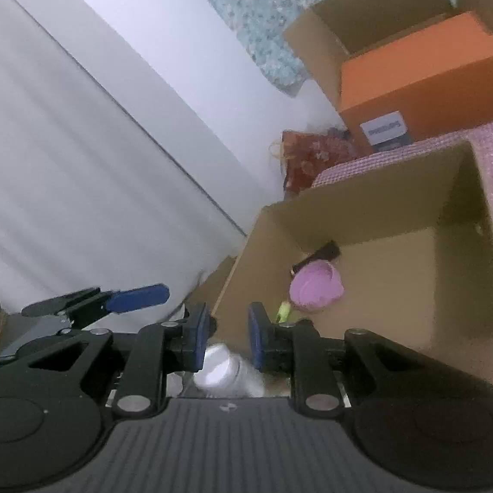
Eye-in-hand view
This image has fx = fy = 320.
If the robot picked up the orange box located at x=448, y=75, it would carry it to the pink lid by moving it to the left in the frame.
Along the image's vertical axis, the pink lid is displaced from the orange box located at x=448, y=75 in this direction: down.
